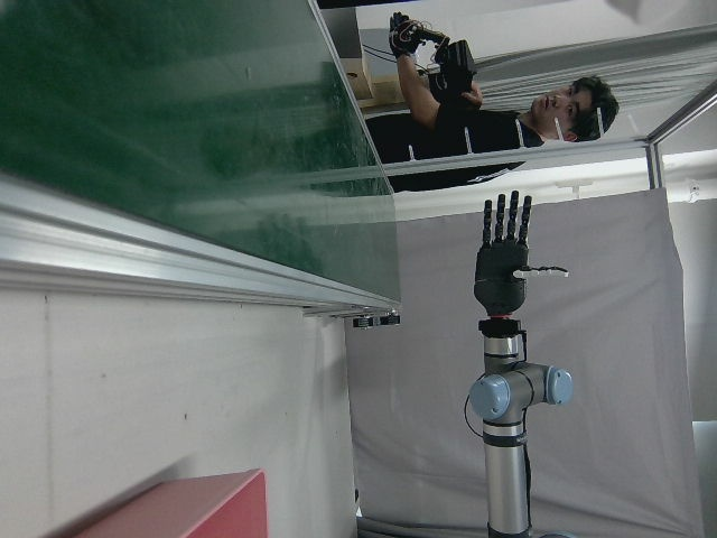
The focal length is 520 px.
the spot at (512, 87) camera distance ... 263 centimeters
the spot at (496, 293) distance from the spot at (551, 291) ... 42 centimeters
farther from viewpoint the spot at (551, 291) vs the spot at (496, 293) ... the spot at (551, 291)
more remote of the spot at (18, 42) and the spot at (652, 228) ... the spot at (652, 228)
sensor-to-spot at (662, 415) distance ... 139 centimeters
the spot at (471, 470) depth from viewpoint ... 148 centimeters
the spot at (652, 228)–the spot at (18, 42) distance ... 159 centimeters
